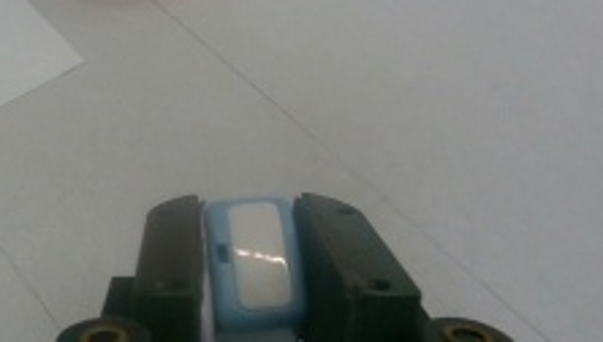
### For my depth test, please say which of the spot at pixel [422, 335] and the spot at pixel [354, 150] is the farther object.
spot at pixel [354, 150]

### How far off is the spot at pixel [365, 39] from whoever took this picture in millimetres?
211

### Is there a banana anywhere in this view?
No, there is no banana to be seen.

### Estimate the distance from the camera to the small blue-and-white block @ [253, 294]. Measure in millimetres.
88

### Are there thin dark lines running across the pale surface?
Yes, there are

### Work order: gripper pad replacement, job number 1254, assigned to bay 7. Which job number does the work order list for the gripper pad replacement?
Job number 1254

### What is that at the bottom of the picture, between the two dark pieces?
A light blue object with a whitish panel

